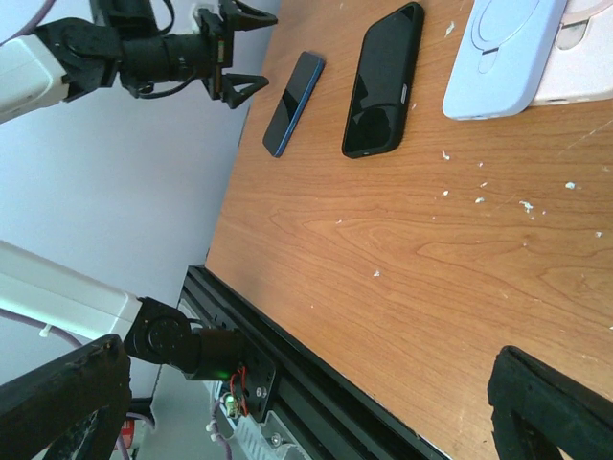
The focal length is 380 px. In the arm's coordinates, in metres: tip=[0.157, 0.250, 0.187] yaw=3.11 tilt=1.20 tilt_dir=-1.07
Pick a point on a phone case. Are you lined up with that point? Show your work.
Phone case: pixel (508, 40)
Going straight down, the gripper lands at: (590, 380)
Error right in the picture ≈ 0.022 m, after correcting for the viewing angle (in raw pixels, the point is left of the landing spot)
Error up in the picture ≈ 0.213 m
Picture right, in the arm's axes = (cos(yaw), sin(yaw)) = (cos(3.11), sin(3.11)) = (-1.000, 0.032)
Picture up, in the arm's axes = (-sin(yaw), cos(yaw)) = (-0.032, -1.000)
Move = error right × picture right + error up × picture up = 0.022 × (-1.000, 0.032) + 0.213 × (-0.032, -1.000) = (-0.029, -0.212) m
Goal = tip + move = (0.157, 0.250) + (-0.029, -0.212) = (0.128, 0.038) m
Length of the move = √((-0.029)² + (-0.212)²) = 0.214 m
Lined up (within 0.02 m)? 0.214 ≥ 0.02, so no
